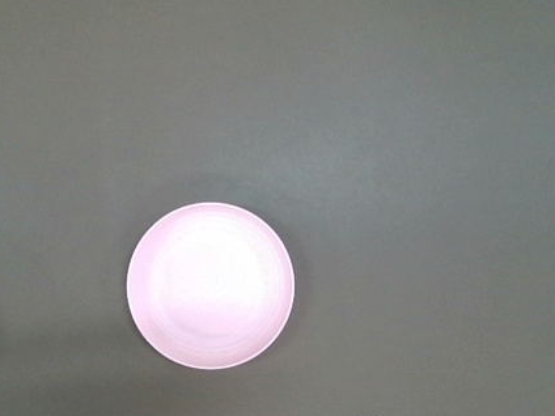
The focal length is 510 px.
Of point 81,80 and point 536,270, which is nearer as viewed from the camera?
point 81,80

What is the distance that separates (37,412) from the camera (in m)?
0.584

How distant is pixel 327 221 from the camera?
0.631m

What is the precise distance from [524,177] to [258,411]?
0.443 metres

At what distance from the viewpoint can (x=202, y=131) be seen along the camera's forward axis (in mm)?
621

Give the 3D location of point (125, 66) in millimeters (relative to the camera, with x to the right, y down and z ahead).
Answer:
(-186, -172, 617)

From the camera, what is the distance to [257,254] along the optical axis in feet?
2.005

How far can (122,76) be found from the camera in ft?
2.020

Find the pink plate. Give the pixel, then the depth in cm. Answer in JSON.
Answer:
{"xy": [210, 285], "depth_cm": 60.5}

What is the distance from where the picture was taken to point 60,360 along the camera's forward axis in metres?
0.590

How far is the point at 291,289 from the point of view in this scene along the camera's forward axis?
60.0 centimetres

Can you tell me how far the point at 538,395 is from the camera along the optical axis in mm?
647

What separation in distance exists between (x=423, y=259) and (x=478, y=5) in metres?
0.323

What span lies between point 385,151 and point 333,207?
0.095 meters

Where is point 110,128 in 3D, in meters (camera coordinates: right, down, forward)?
(-0.203, -0.096, 0.611)

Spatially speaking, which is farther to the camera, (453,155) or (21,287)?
(453,155)

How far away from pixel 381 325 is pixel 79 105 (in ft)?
1.507
